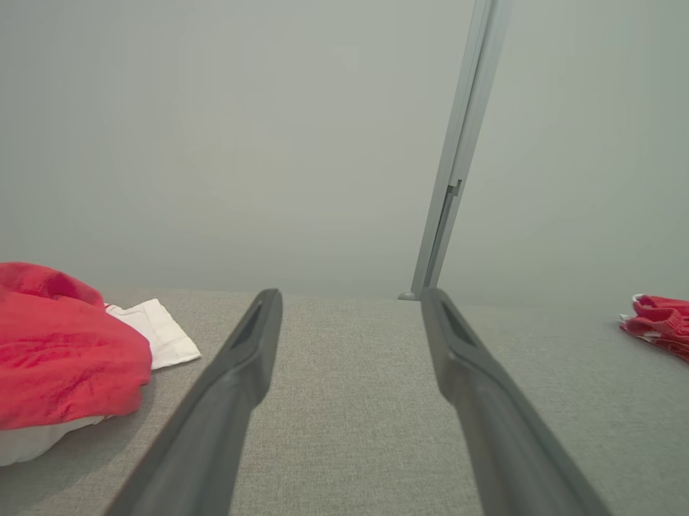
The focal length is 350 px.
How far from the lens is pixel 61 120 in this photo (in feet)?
1.934

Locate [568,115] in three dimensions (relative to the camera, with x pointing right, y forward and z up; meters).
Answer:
(0.451, 0.689, 0.289)

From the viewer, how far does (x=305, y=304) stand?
0.448 m

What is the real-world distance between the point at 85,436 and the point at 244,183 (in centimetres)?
50.3

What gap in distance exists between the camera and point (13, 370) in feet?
0.629

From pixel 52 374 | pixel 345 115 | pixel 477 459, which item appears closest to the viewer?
pixel 477 459

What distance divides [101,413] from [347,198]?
0.555 m

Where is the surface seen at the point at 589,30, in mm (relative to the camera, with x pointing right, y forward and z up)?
(460, 626, 429)

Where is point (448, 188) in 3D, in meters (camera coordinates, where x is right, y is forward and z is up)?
(0.215, 0.732, 0.145)

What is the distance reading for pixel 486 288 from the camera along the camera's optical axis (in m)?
0.842

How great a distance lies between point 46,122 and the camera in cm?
58.8

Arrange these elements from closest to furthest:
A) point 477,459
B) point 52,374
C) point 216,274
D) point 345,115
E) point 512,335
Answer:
1. point 477,459
2. point 52,374
3. point 512,335
4. point 345,115
5. point 216,274

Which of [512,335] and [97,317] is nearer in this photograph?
[97,317]

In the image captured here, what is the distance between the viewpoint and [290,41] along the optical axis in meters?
0.583

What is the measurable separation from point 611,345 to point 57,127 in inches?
35.33

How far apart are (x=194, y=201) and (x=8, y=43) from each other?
1.193 ft

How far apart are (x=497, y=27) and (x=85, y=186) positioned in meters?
0.790

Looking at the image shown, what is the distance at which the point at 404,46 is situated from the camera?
606mm

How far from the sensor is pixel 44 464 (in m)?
0.216

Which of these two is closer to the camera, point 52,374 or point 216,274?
point 52,374

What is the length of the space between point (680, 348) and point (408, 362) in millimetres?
365

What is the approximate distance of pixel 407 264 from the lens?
779 millimetres

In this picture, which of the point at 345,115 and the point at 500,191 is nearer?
the point at 345,115
